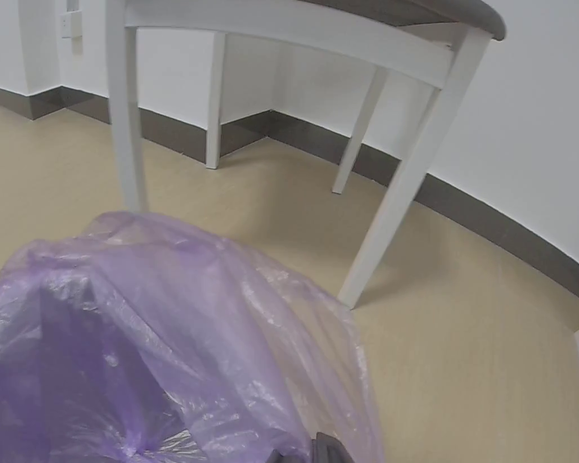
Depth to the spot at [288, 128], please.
The spot at [288, 128] has a depth from the camera of 91.0 centimetres.
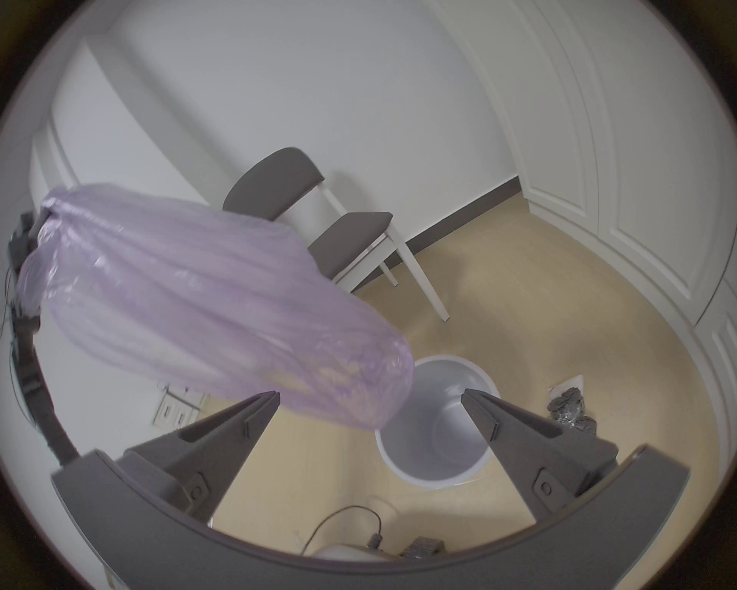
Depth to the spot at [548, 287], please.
The spot at [548, 287] has a depth from the camera of 50.0 centimetres.
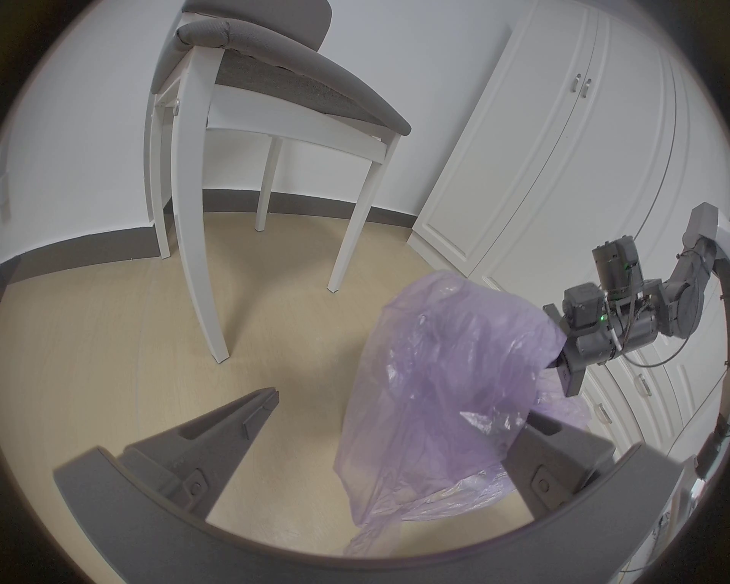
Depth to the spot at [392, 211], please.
The spot at [392, 211] has a depth from the camera of 113.0 centimetres.
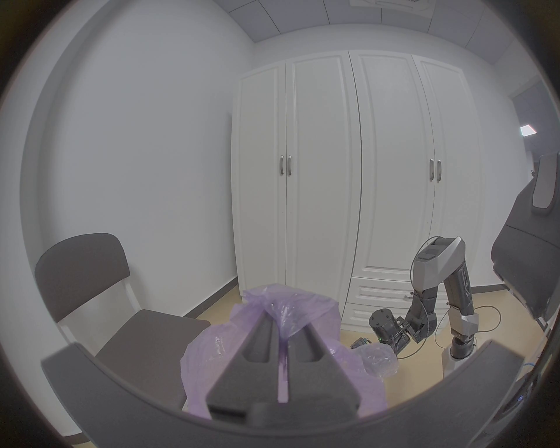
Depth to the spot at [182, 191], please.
The spot at [182, 191] has a depth from the camera of 84.4 centimetres.
